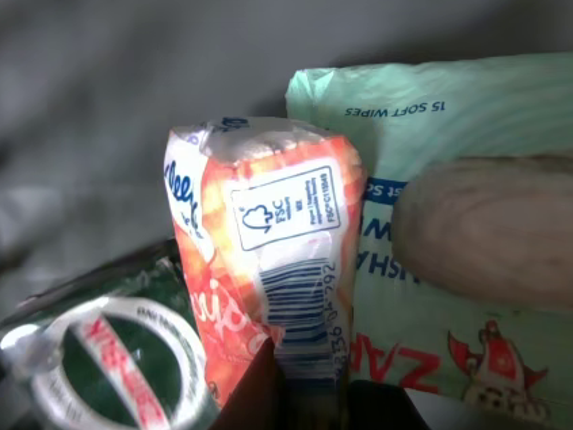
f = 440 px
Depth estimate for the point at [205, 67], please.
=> That's 15.0 cm.
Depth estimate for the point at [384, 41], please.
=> That's 15.1 cm.
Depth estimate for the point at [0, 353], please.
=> That's 15.0 cm.
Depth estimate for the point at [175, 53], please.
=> That's 14.8 cm.
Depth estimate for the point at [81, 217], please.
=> That's 15.9 cm.
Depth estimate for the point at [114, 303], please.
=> That's 14.9 cm.
